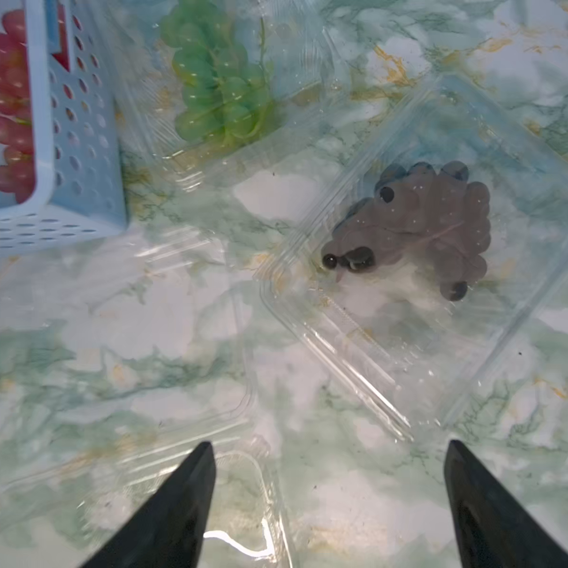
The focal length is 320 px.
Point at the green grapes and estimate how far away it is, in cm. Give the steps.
Position in the image: (219, 88)
Opposite edges: (179, 79), (264, 66)
Size in the image = sqrt((264 - 179)**2 + (79 - 66)**2) = 86 px
True size ~ 6.2 cm
Depth = focal length * true size / size in the image = 320 * 6.2 / 86 = 23.1 cm
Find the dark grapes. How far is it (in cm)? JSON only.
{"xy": [414, 231], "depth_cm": 19.6}
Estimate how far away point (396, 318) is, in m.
0.24
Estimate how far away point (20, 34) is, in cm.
21.9
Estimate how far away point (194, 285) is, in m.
0.24
